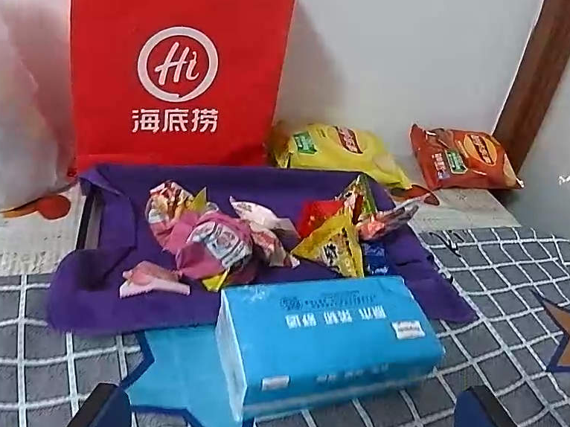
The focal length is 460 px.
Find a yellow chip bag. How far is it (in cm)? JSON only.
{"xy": [315, 146], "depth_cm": 57.6}
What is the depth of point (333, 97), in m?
0.633
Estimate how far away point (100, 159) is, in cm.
47.4
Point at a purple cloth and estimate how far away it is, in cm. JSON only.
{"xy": [83, 294], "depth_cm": 32.9}
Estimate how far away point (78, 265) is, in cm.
35.0
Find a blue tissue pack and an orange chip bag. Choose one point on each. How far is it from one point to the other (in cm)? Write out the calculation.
Blue tissue pack: at (315, 341), depth ≈ 31.2 cm
Orange chip bag: at (451, 157), depth ≈ 66.4 cm
Offset in the image plane ≈ 31.7 cm
Depth offset = 66.4 − 31.2 = 35.2 cm
Straight-line distance = √(offset in the image plane² + depth offset²) = √(31.7² + 35.2²) = 47.4 cm
